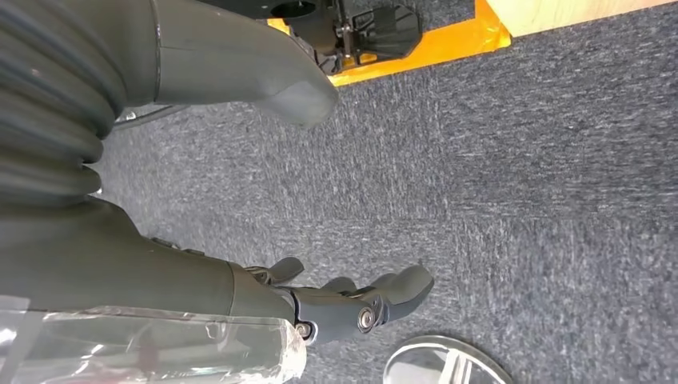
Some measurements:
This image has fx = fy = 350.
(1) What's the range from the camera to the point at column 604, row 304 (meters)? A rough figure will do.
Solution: approximately 0.61 metres
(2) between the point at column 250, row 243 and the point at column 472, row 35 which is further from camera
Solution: the point at column 250, row 243
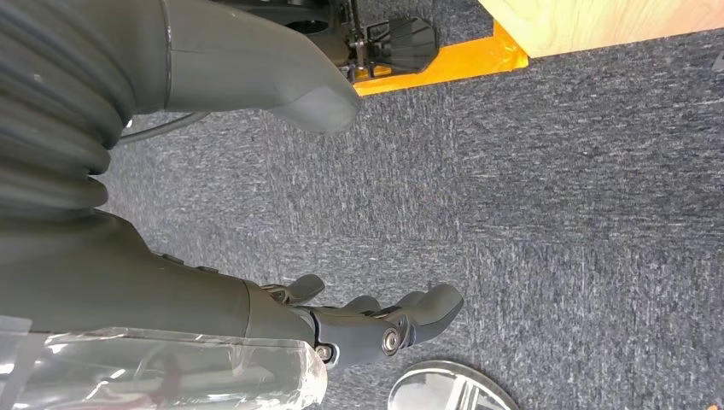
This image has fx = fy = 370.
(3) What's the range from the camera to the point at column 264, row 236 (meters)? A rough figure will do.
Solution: approximately 1.02 metres
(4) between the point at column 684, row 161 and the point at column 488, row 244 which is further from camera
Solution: the point at column 488, row 244
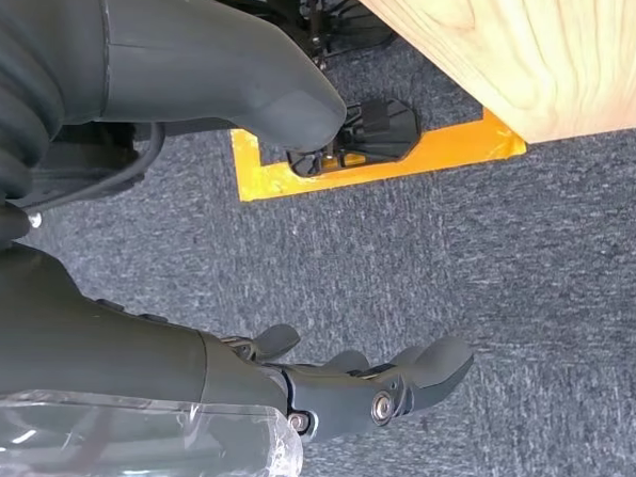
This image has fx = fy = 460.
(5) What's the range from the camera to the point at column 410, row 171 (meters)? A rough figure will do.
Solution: approximately 0.73 metres
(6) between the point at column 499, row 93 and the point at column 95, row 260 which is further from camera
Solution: the point at column 95, row 260
